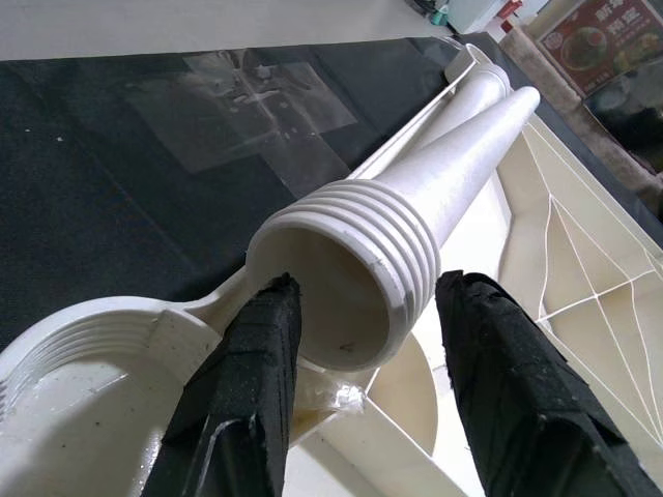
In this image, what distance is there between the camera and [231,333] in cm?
7.6

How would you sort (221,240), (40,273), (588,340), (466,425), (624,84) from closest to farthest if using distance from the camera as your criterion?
(466,425), (40,273), (221,240), (588,340), (624,84)

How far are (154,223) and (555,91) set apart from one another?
1.110 metres

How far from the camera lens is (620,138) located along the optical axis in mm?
992

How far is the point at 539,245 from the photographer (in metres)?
0.278

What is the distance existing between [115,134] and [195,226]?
47 mm

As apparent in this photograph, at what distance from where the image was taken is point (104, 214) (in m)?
0.139

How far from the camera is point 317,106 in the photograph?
0.845ft

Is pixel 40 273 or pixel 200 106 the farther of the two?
pixel 200 106

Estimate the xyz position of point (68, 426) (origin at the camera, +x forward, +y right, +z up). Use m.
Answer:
(0.105, -0.065, -0.045)

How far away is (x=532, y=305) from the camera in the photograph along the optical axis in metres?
0.231

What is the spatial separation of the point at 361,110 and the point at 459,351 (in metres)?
0.230

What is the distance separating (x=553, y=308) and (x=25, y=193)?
0.273 m

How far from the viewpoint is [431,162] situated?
17.5 cm

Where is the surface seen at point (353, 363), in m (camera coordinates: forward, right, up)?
(0.113, 0.007, -0.032)

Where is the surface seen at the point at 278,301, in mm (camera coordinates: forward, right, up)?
(88, -11, -12)

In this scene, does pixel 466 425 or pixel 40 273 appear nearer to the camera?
pixel 466 425

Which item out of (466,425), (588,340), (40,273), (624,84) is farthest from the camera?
(624,84)

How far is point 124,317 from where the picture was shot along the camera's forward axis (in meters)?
0.118

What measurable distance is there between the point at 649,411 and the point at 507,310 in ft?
0.722

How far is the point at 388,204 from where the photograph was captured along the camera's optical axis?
111 mm

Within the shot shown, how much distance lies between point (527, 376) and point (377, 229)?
0.048m

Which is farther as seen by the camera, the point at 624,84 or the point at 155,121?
the point at 624,84
